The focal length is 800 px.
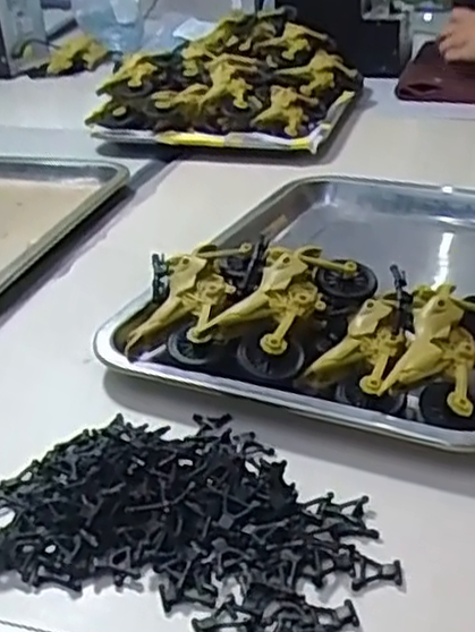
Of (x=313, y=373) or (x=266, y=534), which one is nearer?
(x=266, y=534)

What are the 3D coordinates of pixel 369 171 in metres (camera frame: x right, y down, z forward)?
(0.182, -0.199, 1.099)

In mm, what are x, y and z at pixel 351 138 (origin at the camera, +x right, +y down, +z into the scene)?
(155, -239, 1077)

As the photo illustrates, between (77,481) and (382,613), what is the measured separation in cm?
15.0

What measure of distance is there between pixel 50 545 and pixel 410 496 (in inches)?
6.54

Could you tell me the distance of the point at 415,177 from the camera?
1.095 m

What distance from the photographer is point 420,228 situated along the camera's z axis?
27.04 inches

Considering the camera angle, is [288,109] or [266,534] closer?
[266,534]

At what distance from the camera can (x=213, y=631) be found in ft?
1.016

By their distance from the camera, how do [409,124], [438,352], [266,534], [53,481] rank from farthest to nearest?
[409,124], [438,352], [53,481], [266,534]

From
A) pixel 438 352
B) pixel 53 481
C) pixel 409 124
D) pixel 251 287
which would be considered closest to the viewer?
pixel 53 481

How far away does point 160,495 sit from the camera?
362 mm

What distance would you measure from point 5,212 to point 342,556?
51.9 centimetres

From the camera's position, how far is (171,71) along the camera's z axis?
951mm

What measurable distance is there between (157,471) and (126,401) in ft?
0.292

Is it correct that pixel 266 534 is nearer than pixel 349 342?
Yes

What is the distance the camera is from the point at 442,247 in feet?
2.144

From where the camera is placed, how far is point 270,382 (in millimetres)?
430

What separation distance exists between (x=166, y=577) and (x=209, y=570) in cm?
1.8

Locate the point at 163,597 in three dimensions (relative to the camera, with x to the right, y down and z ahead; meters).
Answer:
(-0.030, 0.116, 0.326)

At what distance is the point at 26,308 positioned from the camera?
57.8 cm

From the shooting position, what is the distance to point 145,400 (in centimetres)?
45.0

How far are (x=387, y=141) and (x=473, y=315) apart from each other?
650mm
